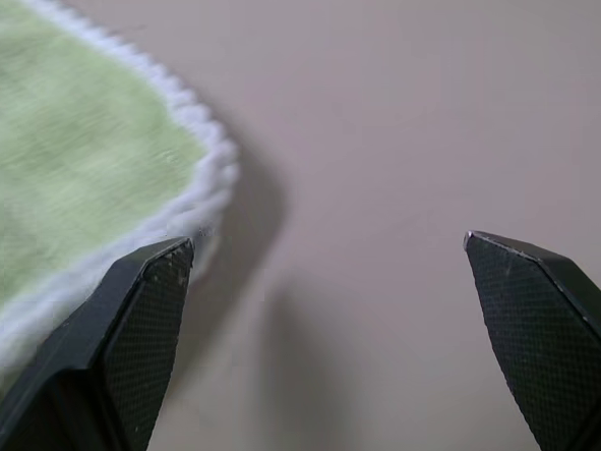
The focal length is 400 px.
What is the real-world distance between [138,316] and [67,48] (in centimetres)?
15.8

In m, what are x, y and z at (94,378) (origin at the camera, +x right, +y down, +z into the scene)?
(-0.029, 0.021, 0.055)

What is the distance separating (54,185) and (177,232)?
52mm

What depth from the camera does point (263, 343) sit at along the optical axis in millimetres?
125

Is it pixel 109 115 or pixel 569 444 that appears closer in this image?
pixel 569 444

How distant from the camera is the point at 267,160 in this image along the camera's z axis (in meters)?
0.155

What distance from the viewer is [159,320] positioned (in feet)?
0.251

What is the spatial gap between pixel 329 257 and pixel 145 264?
7.8cm

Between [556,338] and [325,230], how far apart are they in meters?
0.086

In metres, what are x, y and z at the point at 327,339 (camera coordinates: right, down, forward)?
(0.009, 0.036, 0.127)

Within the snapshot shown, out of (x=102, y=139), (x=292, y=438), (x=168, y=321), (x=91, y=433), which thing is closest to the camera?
(x=91, y=433)

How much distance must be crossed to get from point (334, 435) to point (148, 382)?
6.4cm

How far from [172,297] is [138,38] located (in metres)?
0.148

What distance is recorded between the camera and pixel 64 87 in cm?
15.8

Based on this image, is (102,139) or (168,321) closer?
(168,321)

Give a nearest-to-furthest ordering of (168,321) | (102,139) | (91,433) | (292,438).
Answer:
(91,433) < (168,321) < (292,438) < (102,139)

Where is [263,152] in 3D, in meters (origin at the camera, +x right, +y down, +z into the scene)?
(-0.014, -0.029, 0.156)

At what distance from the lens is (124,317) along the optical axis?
0.205 feet

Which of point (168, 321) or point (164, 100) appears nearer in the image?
point (168, 321)

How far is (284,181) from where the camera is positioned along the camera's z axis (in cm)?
15.2

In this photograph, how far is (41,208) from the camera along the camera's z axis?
12.8cm

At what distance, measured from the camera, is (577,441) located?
64mm

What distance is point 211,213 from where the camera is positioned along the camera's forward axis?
4.97 inches
